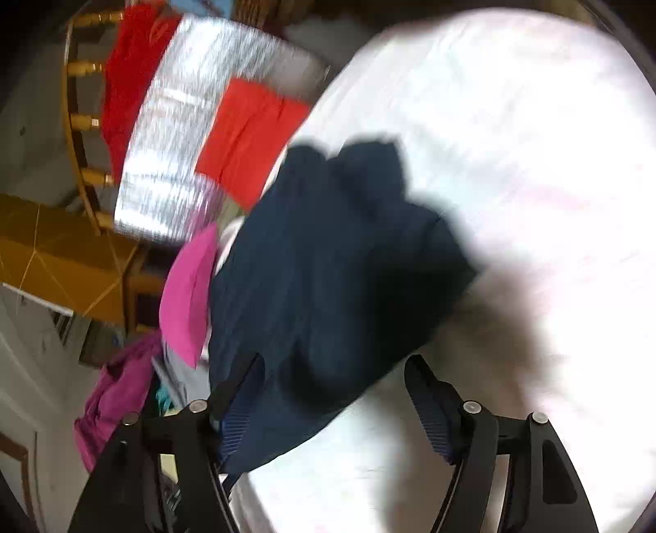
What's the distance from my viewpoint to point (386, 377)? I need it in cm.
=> 15.7 centimetres
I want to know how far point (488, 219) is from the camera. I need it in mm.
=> 116 millimetres
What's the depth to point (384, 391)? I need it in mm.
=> 155 millimetres
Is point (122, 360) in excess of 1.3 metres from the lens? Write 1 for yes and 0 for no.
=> 0
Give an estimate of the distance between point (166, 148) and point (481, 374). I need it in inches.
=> 42.2 inches
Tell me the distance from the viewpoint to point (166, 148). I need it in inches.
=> 27.1 inches
